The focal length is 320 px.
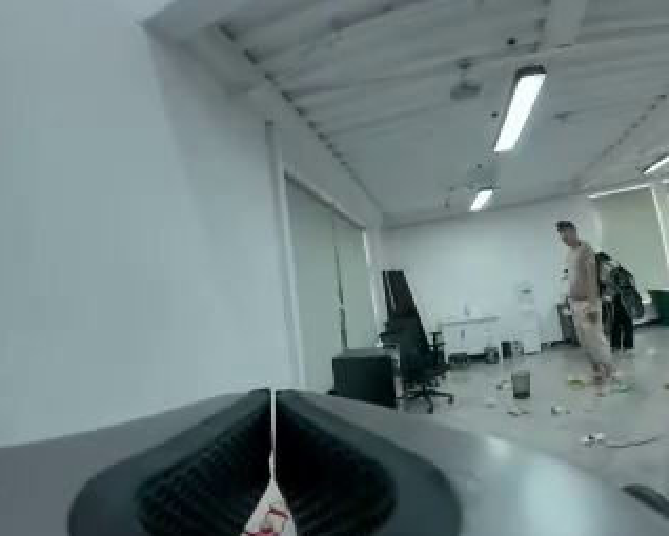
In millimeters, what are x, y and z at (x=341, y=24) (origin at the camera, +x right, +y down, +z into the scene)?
(88, -1330, 1463)

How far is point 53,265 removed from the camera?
0.619 meters

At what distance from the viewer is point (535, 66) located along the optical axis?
5.234ft

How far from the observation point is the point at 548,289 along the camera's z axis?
4793 millimetres

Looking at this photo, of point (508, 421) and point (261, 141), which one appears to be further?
point (508, 421)

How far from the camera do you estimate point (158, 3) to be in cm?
90.6

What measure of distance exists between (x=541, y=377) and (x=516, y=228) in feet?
7.338

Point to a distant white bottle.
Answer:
(264, 532)

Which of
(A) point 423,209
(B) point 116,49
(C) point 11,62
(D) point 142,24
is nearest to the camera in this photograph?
(C) point 11,62

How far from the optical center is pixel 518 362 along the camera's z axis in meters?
4.788

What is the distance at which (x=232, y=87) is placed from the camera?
153.6 centimetres

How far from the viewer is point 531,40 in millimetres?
1689

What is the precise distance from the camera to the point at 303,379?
194.9 centimetres

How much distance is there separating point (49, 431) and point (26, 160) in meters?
0.702

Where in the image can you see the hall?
[581,291]

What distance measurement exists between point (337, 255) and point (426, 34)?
256.1 centimetres

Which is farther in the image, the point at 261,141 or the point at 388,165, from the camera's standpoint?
the point at 388,165

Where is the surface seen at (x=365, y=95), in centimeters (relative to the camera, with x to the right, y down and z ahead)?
(26.0, -126.9, 217.0)

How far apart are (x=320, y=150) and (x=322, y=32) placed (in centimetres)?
134.4
